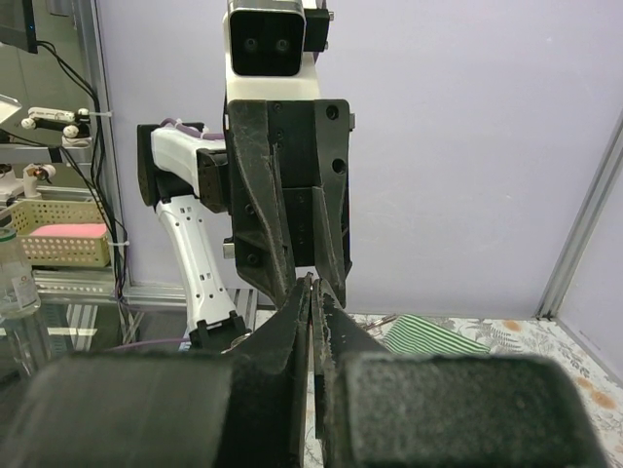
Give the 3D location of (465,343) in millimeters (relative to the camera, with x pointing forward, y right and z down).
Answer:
(759, 302, 210)

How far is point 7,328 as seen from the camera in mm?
706

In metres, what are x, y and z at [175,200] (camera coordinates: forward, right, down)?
(0.550, -0.201, -0.055)

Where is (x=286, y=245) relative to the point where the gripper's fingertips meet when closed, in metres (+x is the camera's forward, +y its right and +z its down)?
(0.031, -0.013, -0.015)

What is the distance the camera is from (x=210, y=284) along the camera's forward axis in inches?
21.23

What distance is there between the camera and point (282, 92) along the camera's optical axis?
217 millimetres

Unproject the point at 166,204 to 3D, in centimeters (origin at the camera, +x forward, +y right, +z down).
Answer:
(54.6, -21.3, -4.9)

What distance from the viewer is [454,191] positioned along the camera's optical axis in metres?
0.81

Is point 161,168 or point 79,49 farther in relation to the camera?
point 79,49

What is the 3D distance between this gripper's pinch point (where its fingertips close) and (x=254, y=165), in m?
0.08

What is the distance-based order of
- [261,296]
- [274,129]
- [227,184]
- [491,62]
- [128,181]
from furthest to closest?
[261,296]
[128,181]
[491,62]
[227,184]
[274,129]

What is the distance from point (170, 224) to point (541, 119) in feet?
2.38

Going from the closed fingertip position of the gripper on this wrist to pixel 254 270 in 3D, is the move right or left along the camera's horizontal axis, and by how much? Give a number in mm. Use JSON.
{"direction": "left", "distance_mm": 34}

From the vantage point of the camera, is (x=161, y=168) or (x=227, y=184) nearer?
(x=227, y=184)

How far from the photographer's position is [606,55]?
710mm

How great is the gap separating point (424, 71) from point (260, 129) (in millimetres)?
603

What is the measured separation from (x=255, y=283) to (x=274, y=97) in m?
0.10

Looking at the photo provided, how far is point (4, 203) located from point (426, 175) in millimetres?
1196

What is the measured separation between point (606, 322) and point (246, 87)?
91.9cm

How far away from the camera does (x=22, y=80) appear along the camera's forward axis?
6.444 ft

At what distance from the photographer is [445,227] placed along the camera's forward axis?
845 mm

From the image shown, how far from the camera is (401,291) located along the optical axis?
91.0 centimetres

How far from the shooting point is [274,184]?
0.20 m

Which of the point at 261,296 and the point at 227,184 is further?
the point at 261,296

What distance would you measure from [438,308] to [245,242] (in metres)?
0.81

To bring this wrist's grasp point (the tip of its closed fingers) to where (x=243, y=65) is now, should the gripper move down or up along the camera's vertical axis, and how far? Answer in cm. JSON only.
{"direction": "up", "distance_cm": 11.5}

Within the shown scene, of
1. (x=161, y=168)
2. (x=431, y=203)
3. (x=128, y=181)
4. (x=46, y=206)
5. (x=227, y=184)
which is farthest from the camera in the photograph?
(x=46, y=206)
